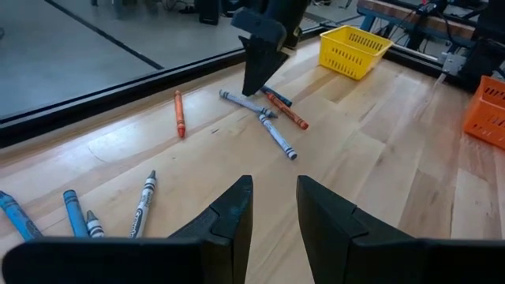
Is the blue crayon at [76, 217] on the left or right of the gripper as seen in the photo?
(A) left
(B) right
(A)
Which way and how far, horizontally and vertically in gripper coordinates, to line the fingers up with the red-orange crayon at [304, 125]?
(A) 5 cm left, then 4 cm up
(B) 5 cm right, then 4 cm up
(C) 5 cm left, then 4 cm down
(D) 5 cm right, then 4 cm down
(D)
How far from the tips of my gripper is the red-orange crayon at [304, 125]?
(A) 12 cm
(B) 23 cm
(B)
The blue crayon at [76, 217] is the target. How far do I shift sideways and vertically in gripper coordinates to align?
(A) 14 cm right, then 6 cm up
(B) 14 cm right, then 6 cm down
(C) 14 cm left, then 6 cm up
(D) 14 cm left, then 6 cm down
(D)
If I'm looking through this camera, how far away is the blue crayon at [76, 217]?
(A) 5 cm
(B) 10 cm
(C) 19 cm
(C)
